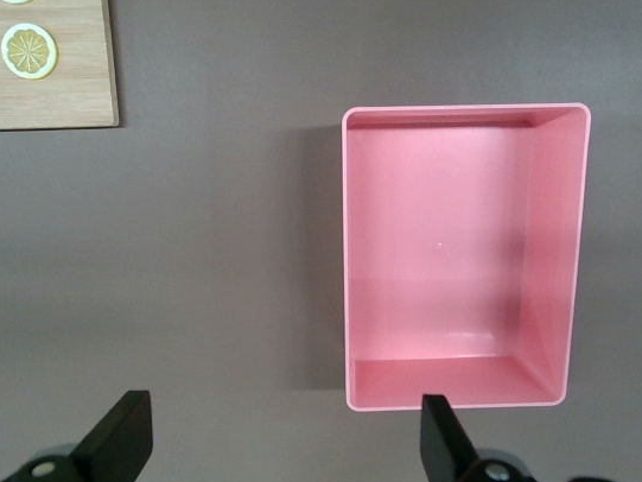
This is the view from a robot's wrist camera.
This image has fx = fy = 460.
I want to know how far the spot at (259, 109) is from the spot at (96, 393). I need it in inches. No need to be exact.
17 in.
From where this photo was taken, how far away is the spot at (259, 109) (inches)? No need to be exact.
21 in.
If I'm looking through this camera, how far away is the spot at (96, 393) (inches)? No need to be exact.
24 in.
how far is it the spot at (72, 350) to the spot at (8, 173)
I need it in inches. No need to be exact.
9 in.
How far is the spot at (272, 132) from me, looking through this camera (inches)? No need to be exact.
21 in.
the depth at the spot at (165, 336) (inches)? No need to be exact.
23 in.
